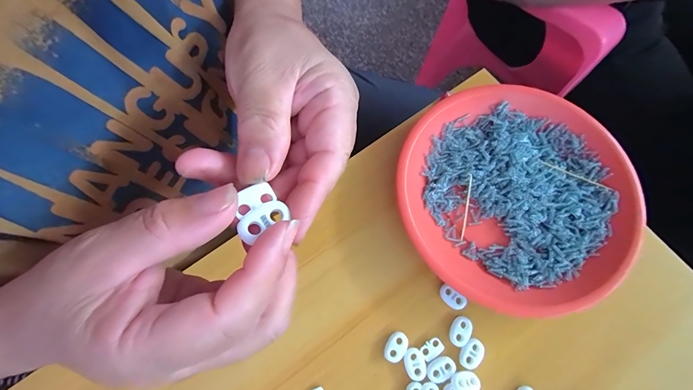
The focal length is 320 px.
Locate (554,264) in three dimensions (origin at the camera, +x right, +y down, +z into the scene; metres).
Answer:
(0.167, 0.055, 0.255)

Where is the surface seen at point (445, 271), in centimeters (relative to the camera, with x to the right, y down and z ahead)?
(7.6, 5.8, 24.3)

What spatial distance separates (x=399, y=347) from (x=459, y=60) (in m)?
0.833

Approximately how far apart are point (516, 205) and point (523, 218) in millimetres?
12

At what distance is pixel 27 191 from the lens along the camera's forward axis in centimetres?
16.1

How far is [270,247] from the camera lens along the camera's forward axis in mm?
118

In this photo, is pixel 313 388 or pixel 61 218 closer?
pixel 61 218

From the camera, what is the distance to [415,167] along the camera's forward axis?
0.280 m

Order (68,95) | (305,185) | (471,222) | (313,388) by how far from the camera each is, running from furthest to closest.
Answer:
(471,222) → (313,388) → (68,95) → (305,185)

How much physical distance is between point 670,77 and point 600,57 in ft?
0.734

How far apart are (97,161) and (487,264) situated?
0.927 feet

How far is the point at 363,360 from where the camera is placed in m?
0.246

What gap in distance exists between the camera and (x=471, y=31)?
79.7cm

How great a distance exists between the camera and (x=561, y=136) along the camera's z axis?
0.284 m

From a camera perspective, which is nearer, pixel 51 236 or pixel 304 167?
pixel 304 167

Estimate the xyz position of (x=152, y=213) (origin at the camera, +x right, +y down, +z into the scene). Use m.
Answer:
(-0.072, 0.007, 0.118)

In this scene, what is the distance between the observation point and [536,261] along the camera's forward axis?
258 millimetres

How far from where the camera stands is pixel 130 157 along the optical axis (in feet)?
0.640

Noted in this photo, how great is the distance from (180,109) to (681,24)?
2.756 ft

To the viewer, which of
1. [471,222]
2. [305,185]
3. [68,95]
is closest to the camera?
[305,185]

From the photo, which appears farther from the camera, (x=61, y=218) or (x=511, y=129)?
(x=511, y=129)

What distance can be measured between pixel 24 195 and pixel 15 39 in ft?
0.241

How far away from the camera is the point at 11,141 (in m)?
0.154
